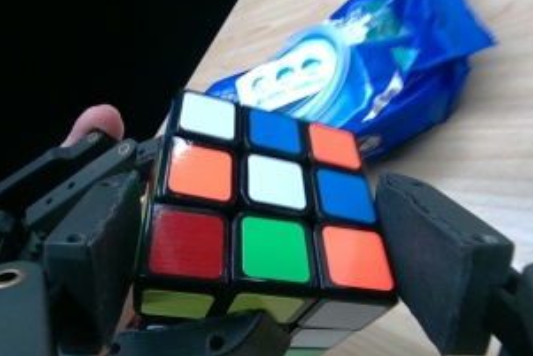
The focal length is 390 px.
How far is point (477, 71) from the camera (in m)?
0.213
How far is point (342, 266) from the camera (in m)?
0.088
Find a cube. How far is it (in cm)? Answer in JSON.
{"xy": [268, 183], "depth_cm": 9.6}
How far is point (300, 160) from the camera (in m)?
0.106
